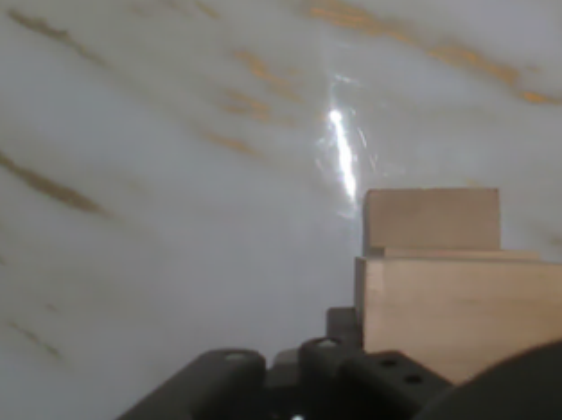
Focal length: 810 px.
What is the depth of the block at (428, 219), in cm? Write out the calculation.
Physical size ≈ 4.7 cm
Endpoints: (367, 219), (498, 219)
Size in pixels = 498 − 367 = 131 px
Depth = focal length × physical size ÷ size in pixels = 810 × 4.7 ÷ 131 = 29.1 cm
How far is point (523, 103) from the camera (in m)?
0.353
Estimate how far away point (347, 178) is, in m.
0.350
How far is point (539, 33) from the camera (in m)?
0.358
